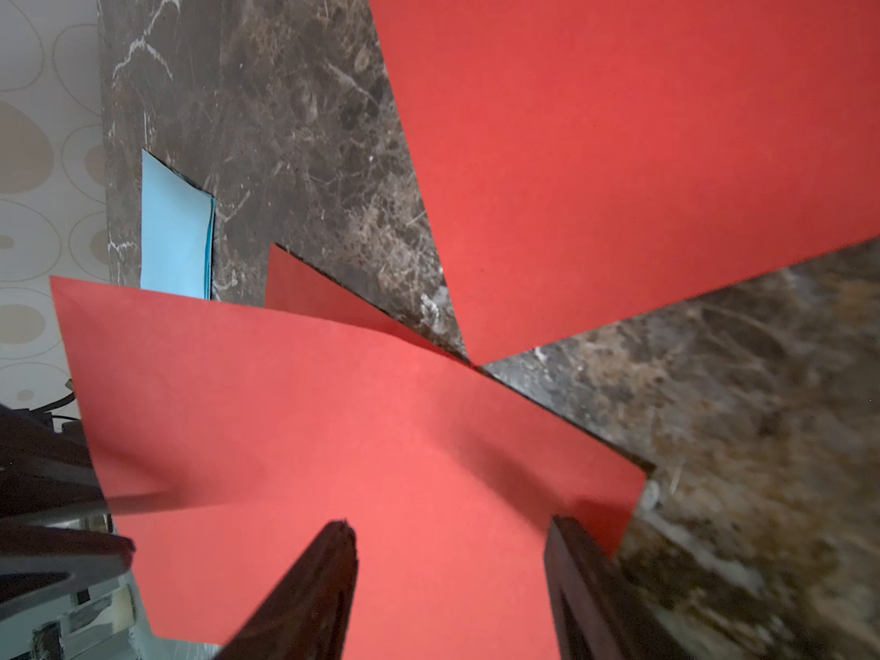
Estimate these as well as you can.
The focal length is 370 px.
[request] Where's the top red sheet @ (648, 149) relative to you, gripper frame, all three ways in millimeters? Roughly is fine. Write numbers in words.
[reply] right: forty-one millimetres, up: eighty-four millimetres, forward: twenty-four millimetres
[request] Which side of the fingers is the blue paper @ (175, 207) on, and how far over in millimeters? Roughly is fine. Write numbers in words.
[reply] left: two hundred nineteen millimetres
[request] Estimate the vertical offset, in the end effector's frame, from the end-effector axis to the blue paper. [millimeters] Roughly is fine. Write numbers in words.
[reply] up: thirty-seven millimetres
